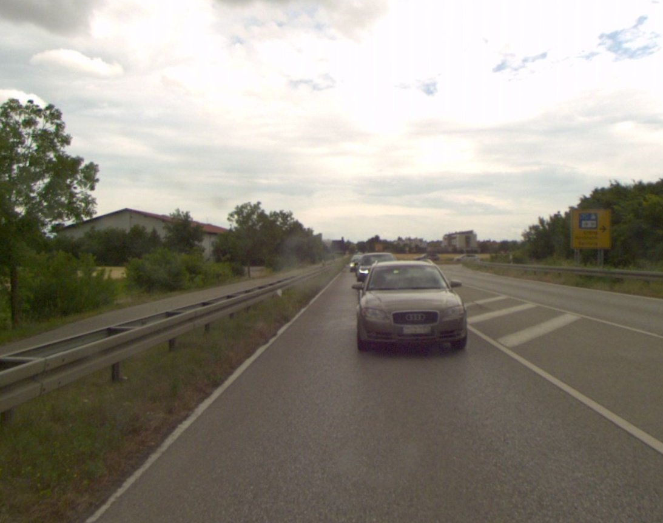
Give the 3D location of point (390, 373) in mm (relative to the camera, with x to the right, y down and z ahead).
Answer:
(877, 1574, 7733)

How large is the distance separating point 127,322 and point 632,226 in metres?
33.1

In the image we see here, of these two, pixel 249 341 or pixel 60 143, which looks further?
pixel 60 143

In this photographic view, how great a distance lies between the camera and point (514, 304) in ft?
55.0

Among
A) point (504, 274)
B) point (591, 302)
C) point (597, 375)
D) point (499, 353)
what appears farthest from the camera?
point (504, 274)

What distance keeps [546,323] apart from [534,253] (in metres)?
44.1

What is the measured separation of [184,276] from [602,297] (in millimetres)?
19873

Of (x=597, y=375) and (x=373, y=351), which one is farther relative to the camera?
(x=373, y=351)

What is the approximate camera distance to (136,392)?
6.15 m

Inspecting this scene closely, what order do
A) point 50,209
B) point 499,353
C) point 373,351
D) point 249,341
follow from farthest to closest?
1. point 50,209
2. point 249,341
3. point 499,353
4. point 373,351

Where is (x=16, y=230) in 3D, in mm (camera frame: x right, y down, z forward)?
(-7157, -698, 13134)

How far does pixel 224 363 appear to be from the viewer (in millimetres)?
8100

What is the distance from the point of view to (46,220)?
15.7 m

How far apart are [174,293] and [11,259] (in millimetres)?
12502

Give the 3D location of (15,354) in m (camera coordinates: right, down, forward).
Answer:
(-5.84, 1.75, 10.69)

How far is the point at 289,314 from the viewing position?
14.9 meters

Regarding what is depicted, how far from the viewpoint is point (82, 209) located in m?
15.4

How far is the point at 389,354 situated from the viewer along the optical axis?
899 centimetres

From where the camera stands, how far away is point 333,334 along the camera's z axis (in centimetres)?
1184

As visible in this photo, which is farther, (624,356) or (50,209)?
(50,209)

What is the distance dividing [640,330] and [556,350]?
2912 mm

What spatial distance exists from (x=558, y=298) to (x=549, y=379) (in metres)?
12.2

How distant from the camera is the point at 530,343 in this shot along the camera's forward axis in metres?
9.73
